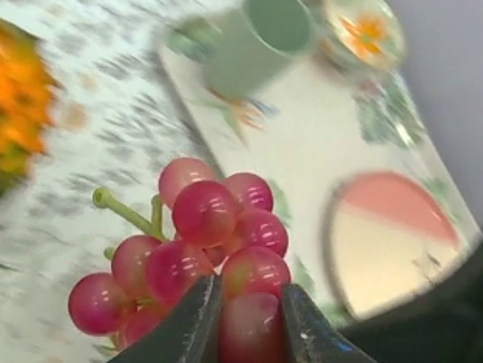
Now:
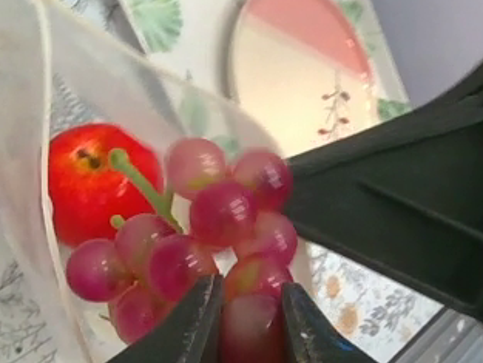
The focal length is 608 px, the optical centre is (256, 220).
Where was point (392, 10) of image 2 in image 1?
[476, 182]
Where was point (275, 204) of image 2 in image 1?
moved
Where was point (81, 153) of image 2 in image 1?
hidden
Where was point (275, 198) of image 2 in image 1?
moved
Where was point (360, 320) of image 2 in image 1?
out of view
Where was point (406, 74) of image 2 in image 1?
out of view
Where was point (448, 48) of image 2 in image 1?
out of view
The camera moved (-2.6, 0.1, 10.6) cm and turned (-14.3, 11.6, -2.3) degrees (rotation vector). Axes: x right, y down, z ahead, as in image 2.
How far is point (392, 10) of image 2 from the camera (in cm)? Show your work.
Same point in image 1: (476, 182)
Lens distortion: small
Without the rotation = (476, 182) rotated by (14.3, -11.6, 2.3) degrees = (355, 36)
Disparity in x = 355 - 392 = -37 px
Pixels from centre = 355 - 256 = 99 px
Depth = (focal length × move right - pixels from centre × move ahead) / disparity = (608 × (-2.6) - 99 × 10.6) / (-37) = (-1580.8 - 1049.4) / (-37) = -2630.2 / (-37) = 71.1 cm
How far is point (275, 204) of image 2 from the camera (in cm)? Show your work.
Same point in image 1: it moved, so can't triangulate
Depth by eye ≈ 16.9 cm
